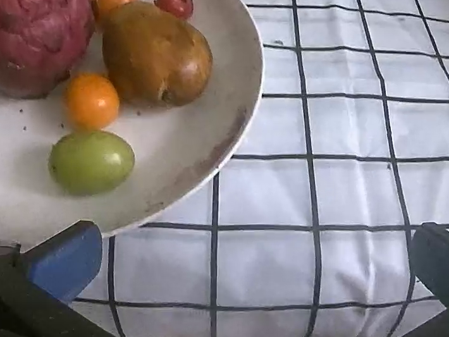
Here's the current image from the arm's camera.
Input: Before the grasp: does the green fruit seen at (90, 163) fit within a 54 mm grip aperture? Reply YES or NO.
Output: YES
